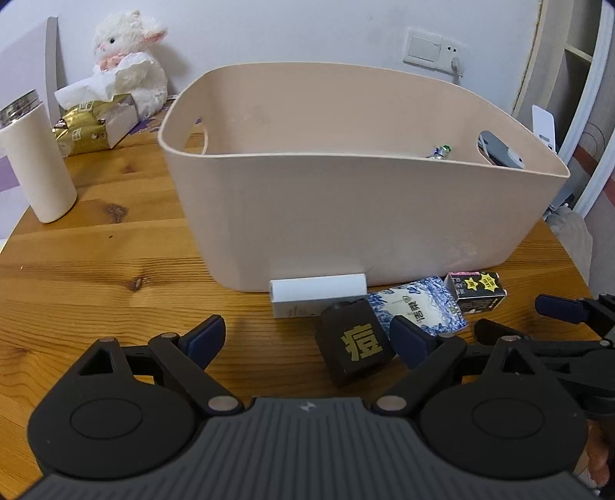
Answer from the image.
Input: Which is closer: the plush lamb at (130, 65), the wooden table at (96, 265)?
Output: The wooden table
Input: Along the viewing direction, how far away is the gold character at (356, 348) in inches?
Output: Approximately 5.8 inches
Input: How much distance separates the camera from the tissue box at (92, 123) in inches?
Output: Approximately 12.6 inches
